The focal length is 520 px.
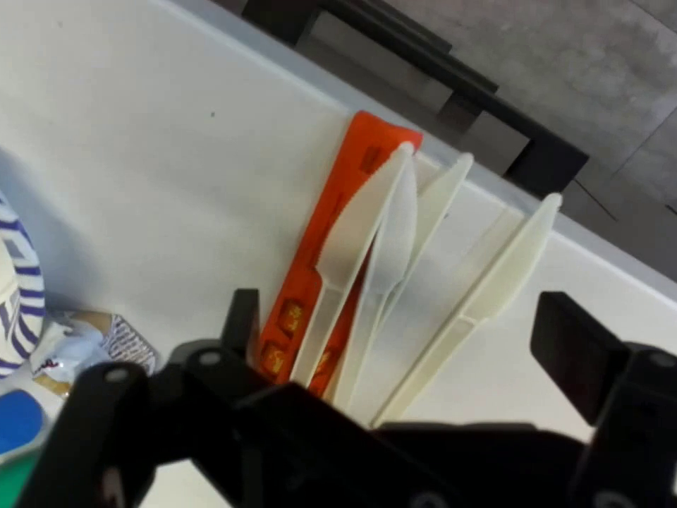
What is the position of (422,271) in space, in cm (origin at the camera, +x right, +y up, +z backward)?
(3.7, -0.8, -23.5)

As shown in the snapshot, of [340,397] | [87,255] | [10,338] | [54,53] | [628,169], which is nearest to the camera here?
[54,53]

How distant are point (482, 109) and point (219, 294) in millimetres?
209

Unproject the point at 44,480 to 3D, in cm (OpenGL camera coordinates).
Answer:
(-4.6, -3.5, -7.7)

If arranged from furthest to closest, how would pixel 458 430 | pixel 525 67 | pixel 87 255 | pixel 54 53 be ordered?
pixel 525 67
pixel 87 255
pixel 54 53
pixel 458 430

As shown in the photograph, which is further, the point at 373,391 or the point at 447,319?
the point at 373,391

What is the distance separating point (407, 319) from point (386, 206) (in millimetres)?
65

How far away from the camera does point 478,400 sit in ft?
0.886

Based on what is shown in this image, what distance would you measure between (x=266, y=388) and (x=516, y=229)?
0.159m

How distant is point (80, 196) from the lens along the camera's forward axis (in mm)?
223

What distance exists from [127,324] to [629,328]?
0.240 meters

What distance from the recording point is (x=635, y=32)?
1052 millimetres

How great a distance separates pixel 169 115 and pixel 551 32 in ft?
3.421

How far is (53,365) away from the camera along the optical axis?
0.221 meters

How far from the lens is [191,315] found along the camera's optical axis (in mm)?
251

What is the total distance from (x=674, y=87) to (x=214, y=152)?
1.184m

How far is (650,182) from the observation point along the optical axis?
1198 mm

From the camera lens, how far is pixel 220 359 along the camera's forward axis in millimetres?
114

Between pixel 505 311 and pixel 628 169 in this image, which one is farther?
pixel 628 169

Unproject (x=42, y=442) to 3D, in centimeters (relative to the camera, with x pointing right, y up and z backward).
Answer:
(-17.5, -11.1, -29.3)

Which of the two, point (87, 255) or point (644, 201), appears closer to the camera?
point (87, 255)

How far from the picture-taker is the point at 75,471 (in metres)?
0.079

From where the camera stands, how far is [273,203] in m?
0.222
